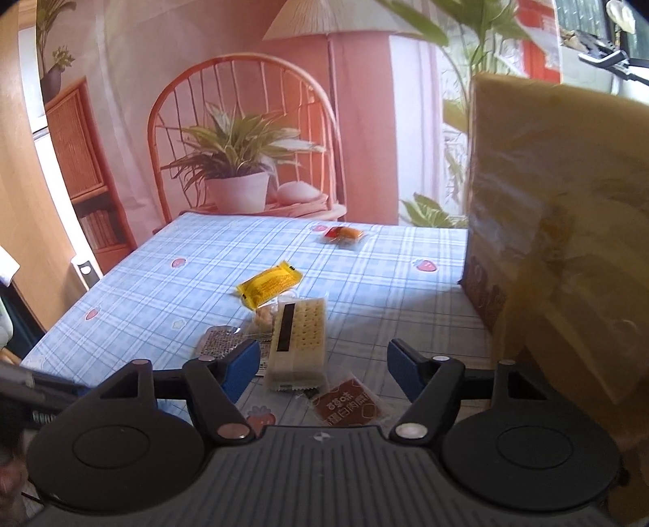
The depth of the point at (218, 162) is 55.1 centimetres.
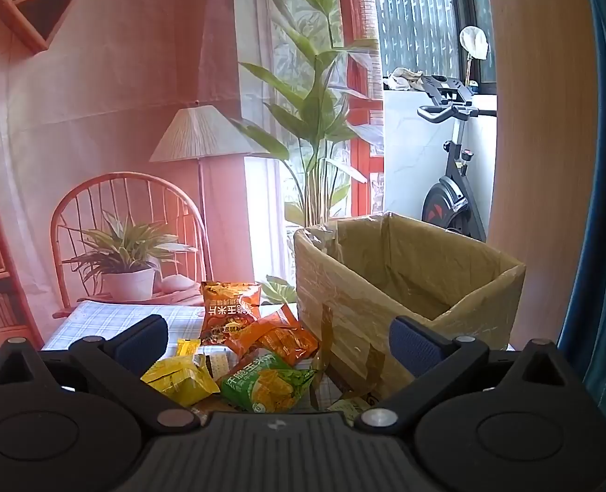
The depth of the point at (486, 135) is 139.6 centimetres.
